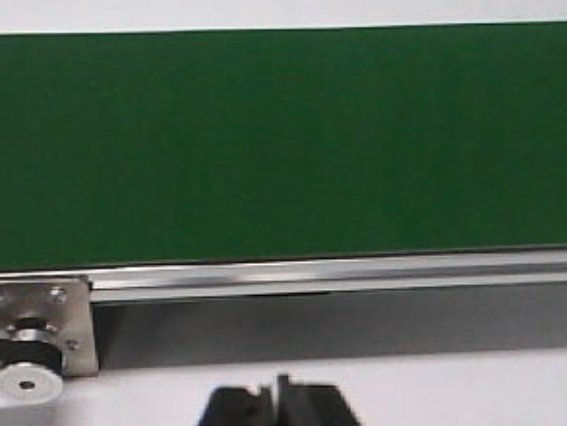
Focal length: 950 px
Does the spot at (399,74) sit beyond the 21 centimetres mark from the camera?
yes
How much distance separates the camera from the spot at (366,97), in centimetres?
44.6 centimetres
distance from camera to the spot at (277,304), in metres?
0.452 metres
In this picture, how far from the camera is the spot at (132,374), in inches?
16.6 inches
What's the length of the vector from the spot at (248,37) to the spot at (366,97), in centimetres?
7.0 centimetres
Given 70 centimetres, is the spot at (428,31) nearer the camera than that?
yes
